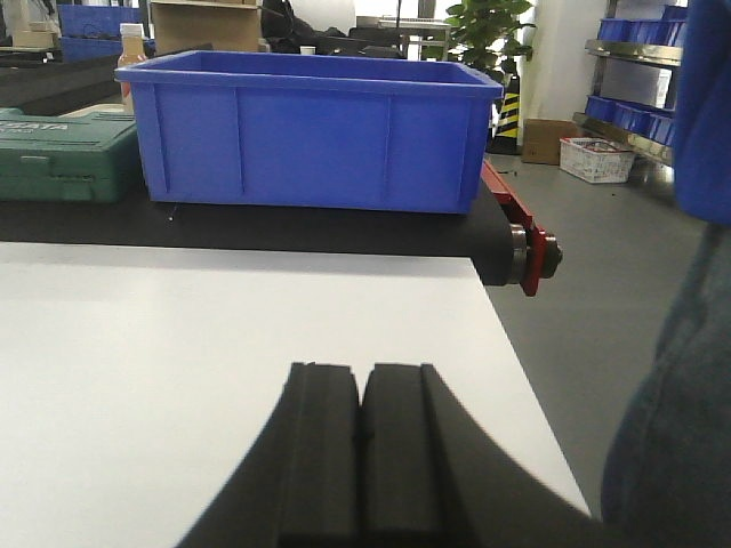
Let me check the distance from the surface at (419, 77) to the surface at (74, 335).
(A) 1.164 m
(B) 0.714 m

(B) 0.714 m

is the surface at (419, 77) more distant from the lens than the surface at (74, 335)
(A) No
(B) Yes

(B) Yes

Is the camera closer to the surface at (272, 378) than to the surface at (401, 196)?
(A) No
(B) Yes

(B) Yes

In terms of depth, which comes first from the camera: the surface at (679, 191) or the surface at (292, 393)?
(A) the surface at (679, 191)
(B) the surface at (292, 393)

(B) the surface at (292, 393)

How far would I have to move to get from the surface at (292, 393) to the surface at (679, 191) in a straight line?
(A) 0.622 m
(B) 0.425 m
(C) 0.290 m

(B) 0.425 m

